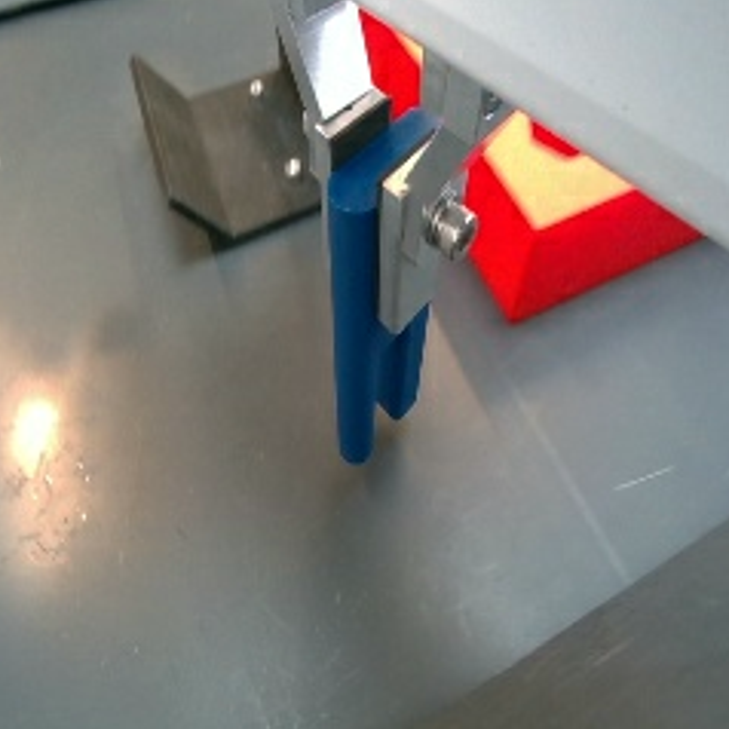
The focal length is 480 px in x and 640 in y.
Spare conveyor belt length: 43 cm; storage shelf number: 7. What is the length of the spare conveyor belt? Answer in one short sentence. The spare conveyor belt is 43 cm long.
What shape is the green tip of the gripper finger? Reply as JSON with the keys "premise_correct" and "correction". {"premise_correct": false, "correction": "The gripper finger is blue, not green."}
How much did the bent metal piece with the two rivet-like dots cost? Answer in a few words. Can't tell from the photo
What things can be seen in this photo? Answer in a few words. Gripper fingers, bent metal bracket, two-coloured angular object, grey surface
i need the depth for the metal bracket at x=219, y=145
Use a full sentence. The metal bracket at x=219, y=145 appears at a camera distance of 307 mm.
